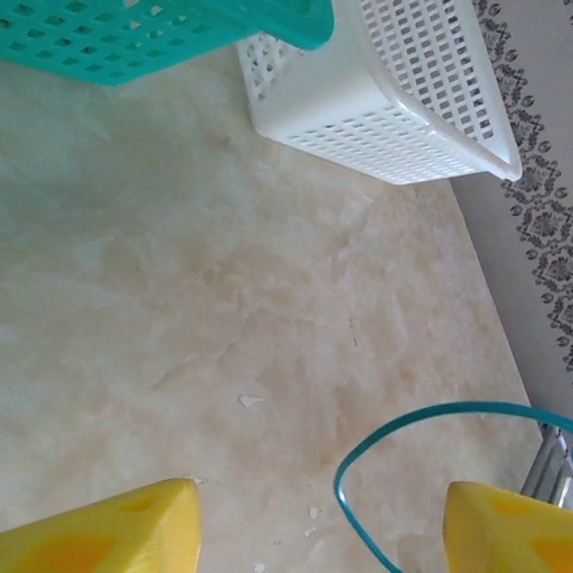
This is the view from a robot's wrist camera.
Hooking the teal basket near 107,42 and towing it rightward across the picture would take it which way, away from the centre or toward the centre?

Toward the centre.

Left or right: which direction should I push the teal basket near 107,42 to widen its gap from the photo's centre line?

Left.

